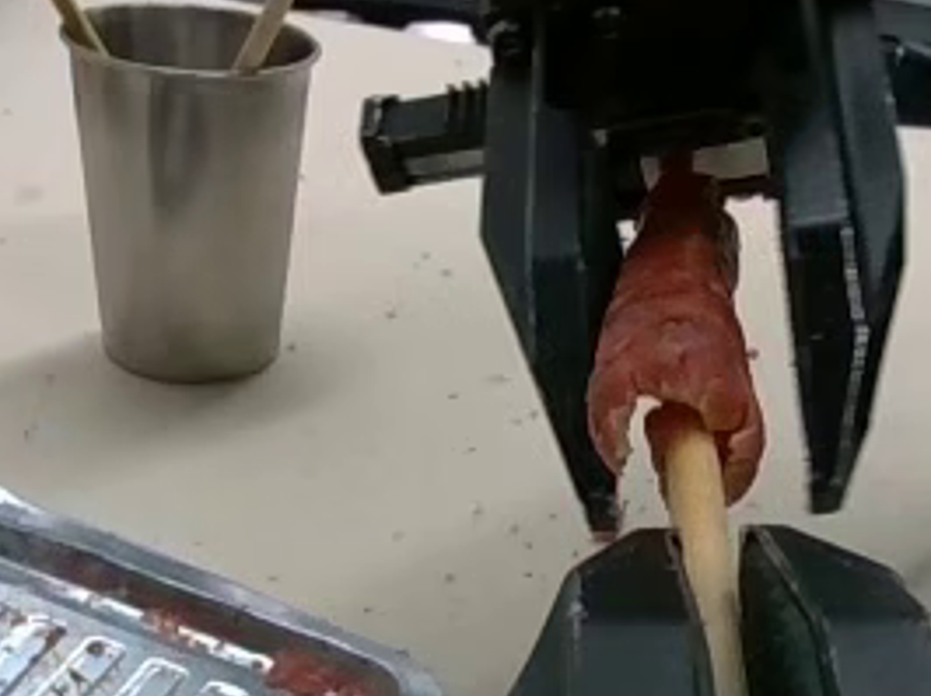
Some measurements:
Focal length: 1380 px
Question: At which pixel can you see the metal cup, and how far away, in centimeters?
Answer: <194, 173>, 35 cm

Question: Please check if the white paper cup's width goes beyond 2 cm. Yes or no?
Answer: I can't tell, because I don't see any white paper cup.

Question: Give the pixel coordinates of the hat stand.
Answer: I don't see the hat stand anywhere in the frame.

